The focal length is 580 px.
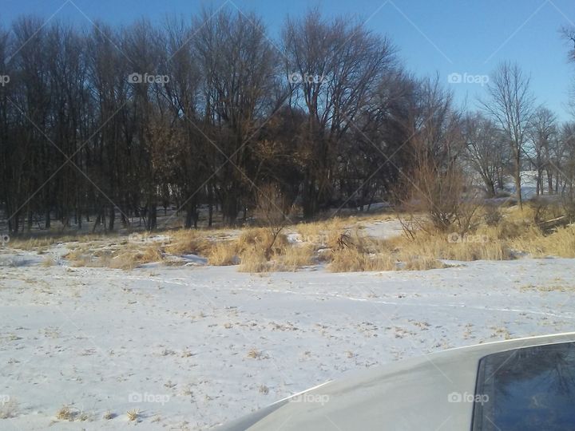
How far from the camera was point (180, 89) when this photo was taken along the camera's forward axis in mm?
36378

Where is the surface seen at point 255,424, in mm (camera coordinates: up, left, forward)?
(-1046, 158, 2918)

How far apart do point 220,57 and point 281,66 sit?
463cm

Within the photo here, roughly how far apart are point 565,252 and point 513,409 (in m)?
16.3

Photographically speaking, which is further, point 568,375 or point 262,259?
point 262,259

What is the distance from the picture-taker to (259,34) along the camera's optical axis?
1446 inches

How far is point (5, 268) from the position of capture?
16264 mm

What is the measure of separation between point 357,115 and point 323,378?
3728 cm

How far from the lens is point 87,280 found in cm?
1368

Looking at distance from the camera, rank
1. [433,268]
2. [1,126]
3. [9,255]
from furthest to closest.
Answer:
[1,126] > [9,255] > [433,268]

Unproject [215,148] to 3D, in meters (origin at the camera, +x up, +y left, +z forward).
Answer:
(4.24, 4.59, 37.05)

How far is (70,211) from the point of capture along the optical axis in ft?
130

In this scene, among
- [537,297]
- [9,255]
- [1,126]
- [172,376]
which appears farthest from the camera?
[1,126]

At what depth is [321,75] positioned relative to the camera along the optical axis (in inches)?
1579

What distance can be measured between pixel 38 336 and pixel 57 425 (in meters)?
3.34

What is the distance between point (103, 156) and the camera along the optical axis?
3912cm

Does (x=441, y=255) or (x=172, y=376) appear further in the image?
(x=441, y=255)

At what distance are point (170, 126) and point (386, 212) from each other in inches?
604

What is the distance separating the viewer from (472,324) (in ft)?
28.2

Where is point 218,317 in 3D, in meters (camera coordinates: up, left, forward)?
(-1.63, 1.11, 9.32)

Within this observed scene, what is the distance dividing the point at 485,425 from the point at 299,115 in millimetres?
39794

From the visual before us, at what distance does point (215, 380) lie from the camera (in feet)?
20.4

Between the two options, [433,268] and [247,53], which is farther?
[247,53]
